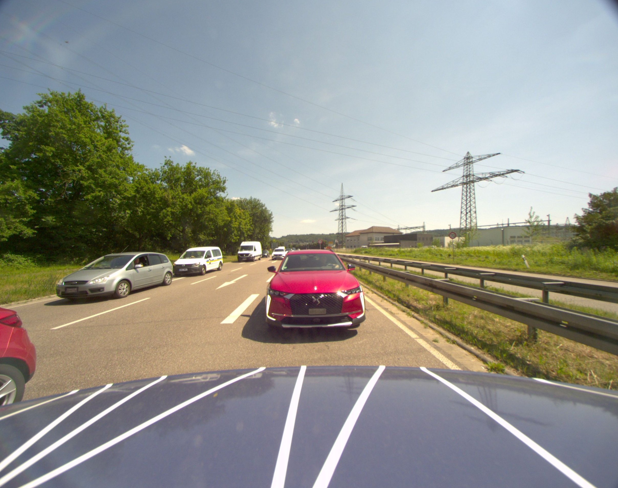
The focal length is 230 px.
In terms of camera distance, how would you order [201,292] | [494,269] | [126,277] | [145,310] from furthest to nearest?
[494,269], [201,292], [126,277], [145,310]

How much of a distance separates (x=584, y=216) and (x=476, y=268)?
37.1ft

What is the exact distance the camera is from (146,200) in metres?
21.8

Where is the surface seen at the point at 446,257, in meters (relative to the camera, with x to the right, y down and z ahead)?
(17.30, 1.72, 29.81)

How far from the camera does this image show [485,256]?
25420 millimetres

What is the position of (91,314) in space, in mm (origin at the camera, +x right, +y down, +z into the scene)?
(-6091, 1965, 6290)

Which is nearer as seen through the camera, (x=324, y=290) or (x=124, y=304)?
(x=324, y=290)

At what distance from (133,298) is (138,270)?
43.4 inches

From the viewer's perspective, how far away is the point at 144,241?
29298 mm

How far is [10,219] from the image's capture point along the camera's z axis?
1455 centimetres

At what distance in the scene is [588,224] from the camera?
2197cm

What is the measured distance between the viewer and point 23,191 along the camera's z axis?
1504 cm

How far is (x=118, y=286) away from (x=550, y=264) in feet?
83.3

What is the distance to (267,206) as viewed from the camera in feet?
177

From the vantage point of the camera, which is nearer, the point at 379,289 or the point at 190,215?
the point at 379,289

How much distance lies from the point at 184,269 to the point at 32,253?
15.1 meters

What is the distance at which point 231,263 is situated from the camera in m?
27.2

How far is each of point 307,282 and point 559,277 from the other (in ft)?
58.7

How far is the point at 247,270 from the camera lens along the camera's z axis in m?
17.8

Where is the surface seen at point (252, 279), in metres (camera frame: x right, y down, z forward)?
(-3.19, 1.96, 12.78)

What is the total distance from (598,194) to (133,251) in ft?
165

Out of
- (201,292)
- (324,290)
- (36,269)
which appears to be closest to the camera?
(324,290)

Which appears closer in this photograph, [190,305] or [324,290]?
[324,290]
